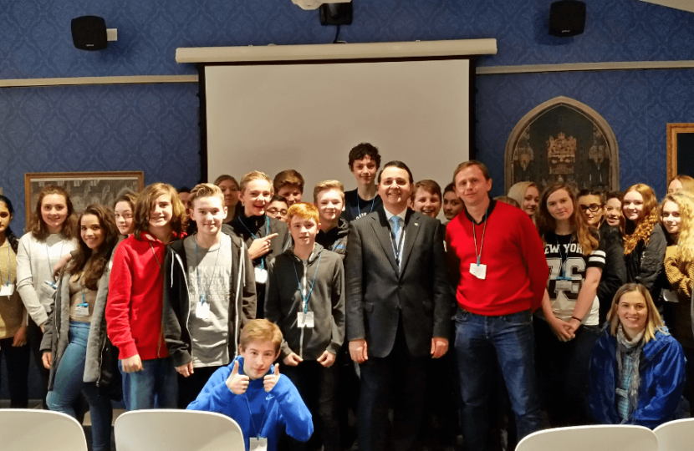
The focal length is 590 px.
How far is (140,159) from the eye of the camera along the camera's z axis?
509cm

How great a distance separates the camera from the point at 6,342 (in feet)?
12.1

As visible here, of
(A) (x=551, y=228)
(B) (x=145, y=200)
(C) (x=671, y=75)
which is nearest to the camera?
(B) (x=145, y=200)

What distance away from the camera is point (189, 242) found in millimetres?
2746

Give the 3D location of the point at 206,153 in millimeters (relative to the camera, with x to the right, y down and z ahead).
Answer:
(-1182, -610, 5000)

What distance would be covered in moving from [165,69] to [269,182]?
2.45 m

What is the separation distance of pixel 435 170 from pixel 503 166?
58 cm

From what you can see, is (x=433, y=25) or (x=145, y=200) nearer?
(x=145, y=200)

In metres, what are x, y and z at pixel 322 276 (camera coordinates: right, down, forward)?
(-0.12, 0.24, 2.82)

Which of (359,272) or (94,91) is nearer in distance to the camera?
(359,272)

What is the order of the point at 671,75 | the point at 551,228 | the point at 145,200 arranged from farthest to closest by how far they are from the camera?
1. the point at 671,75
2. the point at 551,228
3. the point at 145,200

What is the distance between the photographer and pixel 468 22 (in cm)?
489

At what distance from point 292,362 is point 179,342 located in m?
0.51

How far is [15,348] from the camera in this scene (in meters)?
3.71

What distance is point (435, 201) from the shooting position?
3.53m

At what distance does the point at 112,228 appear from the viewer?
308 centimetres

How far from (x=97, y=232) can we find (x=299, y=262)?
1.08 meters

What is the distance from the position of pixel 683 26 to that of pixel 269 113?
349 cm

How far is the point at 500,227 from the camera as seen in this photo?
2.82 meters

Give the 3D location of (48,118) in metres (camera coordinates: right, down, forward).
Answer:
(-2.59, -0.93, 5.12)

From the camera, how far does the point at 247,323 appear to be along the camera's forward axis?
2.55 m

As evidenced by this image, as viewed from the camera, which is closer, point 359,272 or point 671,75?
point 359,272

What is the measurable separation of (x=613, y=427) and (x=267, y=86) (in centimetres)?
401
